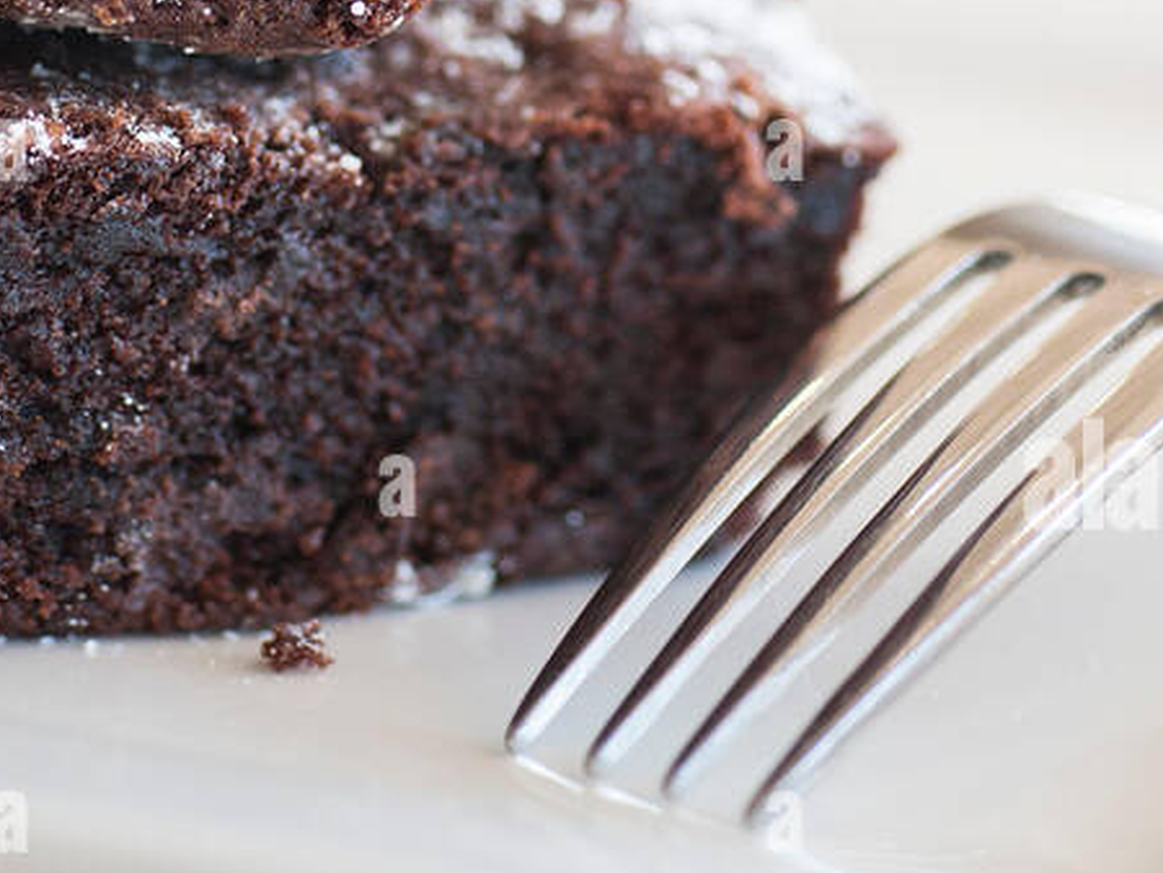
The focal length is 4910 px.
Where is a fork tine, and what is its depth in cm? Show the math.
Location: (843, 473)
Endpoints: (587, 768), (1047, 262)
Apparent size = √((1047 - 587)² + (768 - 262)²) = 684 px
Real size ≈ 3.4 cm
Depth = focal length × real size / apparent size = 4910 × 3.4 / 684 = 24.4 cm
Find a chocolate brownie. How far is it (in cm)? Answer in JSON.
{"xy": [158, 295], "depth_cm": 24.8}
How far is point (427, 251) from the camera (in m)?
0.254
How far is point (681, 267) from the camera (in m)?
0.259
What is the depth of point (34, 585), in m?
0.245
